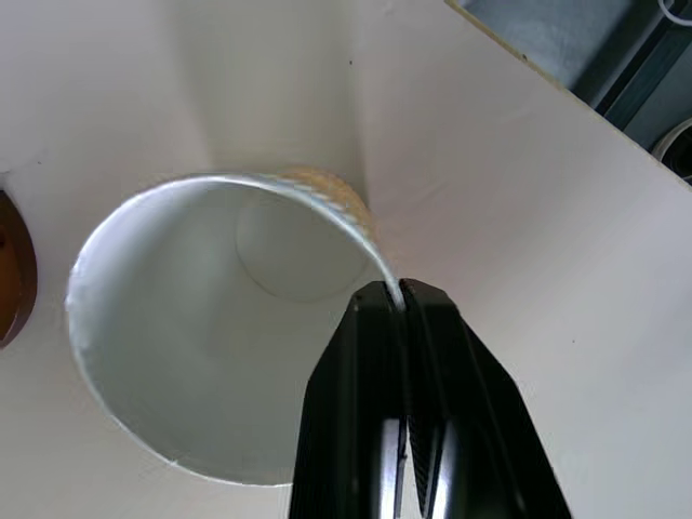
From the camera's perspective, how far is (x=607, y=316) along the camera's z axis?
194 millimetres

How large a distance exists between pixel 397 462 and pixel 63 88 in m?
0.184

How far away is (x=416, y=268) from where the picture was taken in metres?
0.187

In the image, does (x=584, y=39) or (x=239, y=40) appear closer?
(x=239, y=40)

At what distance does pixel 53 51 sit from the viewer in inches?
6.29

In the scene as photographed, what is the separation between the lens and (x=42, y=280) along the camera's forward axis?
193mm

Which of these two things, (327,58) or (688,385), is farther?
(688,385)

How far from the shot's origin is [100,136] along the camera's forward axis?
171 mm

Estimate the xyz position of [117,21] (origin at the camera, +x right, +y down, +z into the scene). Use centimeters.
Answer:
(-8.5, -9.0, 15.7)

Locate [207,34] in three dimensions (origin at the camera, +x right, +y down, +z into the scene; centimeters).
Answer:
(-5.3, -8.6, 15.9)

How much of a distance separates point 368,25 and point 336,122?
0.037 meters

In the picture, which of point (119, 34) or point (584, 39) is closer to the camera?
point (119, 34)

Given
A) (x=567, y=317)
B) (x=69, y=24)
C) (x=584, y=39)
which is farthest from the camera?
(x=584, y=39)

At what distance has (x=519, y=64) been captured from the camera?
163 mm

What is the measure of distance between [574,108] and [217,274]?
15.2 centimetres

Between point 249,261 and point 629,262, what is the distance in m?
0.164

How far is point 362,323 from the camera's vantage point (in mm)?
74

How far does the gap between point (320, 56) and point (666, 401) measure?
23.0 centimetres

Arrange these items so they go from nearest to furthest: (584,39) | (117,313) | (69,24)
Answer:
(117,313), (69,24), (584,39)

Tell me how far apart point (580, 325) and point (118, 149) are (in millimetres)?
216

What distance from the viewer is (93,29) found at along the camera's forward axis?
0.516 ft

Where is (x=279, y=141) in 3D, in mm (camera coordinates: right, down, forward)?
(-27, -48, 172)

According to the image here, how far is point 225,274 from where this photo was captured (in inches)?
6.13
